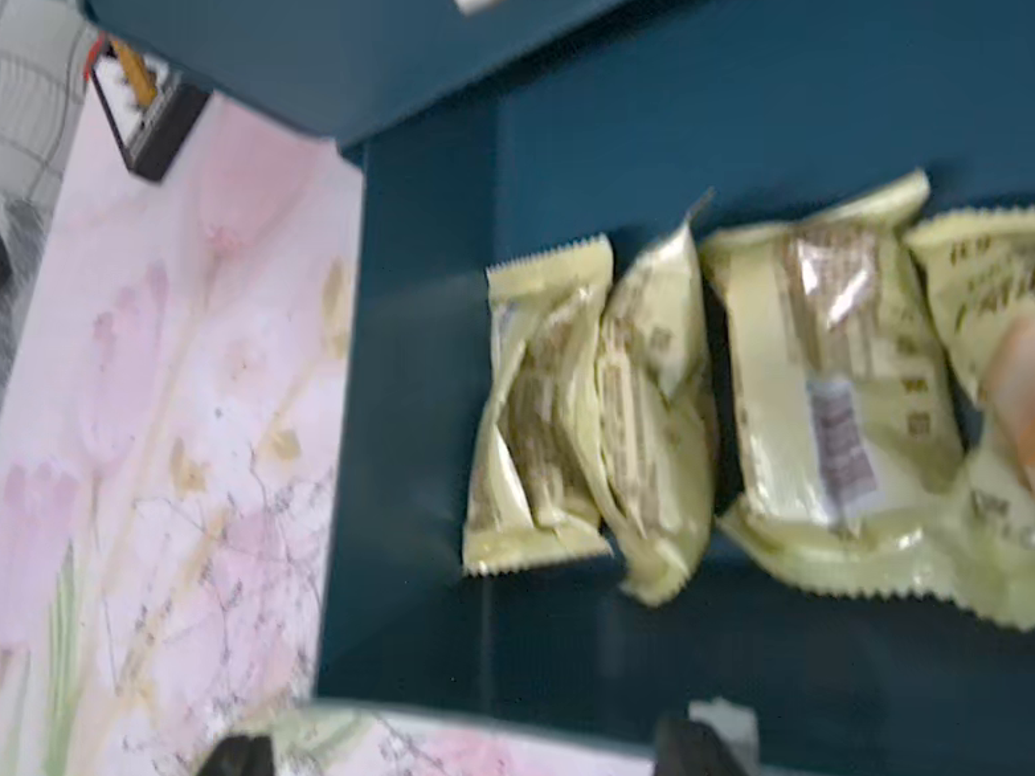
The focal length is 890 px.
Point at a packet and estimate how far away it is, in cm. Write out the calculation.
Position in the image: (532, 513)
Edge pixels: (535, 565), (540, 254)
Span in the image = √((540 − 535)² + (565 − 254)²) = 311 px
True span ≈ 8.2 cm
Depth = focal length × true span ÷ span in the image = 890 × 8.2 ÷ 311 = 23.5 cm
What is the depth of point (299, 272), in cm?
38.3
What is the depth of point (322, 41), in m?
0.205
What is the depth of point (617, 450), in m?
0.198
